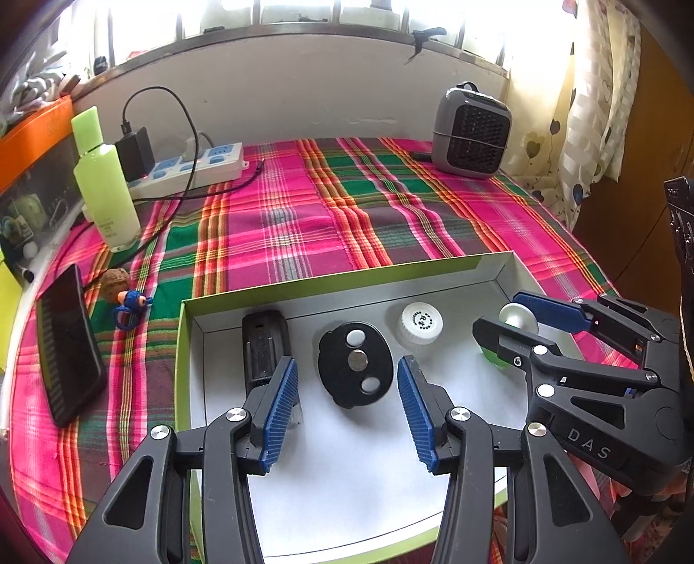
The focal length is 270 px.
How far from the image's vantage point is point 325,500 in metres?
0.106

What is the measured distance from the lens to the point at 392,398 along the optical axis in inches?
5.65

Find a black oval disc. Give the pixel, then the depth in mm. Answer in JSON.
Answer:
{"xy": [356, 365], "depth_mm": 134}

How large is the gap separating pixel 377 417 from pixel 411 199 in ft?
0.751

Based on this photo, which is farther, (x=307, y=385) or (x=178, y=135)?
(x=178, y=135)

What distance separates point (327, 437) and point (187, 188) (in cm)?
28.2

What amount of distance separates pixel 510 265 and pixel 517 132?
1.772 ft

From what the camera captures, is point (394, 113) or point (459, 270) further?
point (394, 113)

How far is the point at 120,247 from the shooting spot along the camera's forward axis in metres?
0.198

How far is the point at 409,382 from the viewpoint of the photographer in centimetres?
9.3

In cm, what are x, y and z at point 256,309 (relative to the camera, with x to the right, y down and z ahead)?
(-5.4, 0.9, 15.4)

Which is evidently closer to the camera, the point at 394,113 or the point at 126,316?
the point at 126,316

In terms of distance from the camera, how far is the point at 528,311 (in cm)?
13.8

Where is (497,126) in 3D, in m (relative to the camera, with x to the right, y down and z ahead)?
(0.210, -0.235, 0.274)

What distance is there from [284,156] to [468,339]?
32.9cm

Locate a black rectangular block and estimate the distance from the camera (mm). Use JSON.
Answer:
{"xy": [265, 347], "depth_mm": 134}

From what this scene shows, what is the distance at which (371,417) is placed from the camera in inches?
5.36

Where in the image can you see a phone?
[70, 343]

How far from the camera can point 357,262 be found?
0.208 metres

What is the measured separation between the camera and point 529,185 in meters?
0.538
